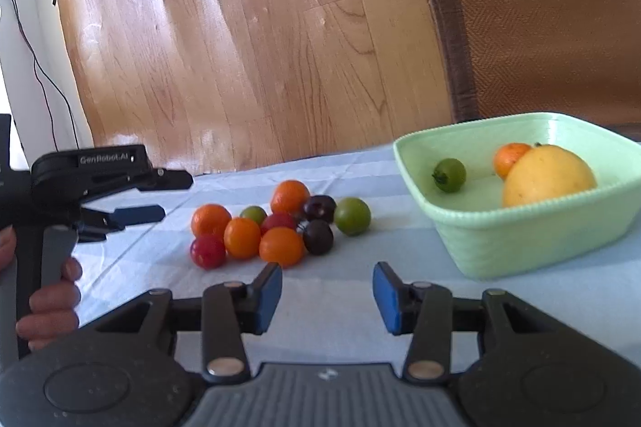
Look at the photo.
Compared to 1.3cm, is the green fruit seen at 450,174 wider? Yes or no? yes
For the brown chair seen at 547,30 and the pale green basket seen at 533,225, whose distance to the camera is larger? brown chair
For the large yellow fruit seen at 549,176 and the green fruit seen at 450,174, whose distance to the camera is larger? green fruit
